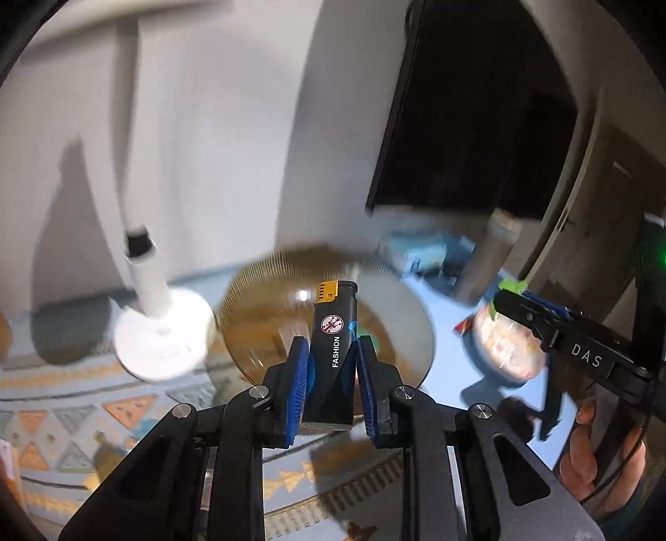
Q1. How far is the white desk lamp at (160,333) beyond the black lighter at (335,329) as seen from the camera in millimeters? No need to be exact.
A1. 159 mm

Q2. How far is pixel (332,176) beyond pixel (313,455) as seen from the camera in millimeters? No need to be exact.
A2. 166 mm

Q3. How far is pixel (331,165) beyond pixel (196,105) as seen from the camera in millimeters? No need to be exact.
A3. 151 mm

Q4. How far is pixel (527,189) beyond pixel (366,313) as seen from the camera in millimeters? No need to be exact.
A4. 123 mm

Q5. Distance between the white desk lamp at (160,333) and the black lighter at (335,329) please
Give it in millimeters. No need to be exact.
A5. 283 mm

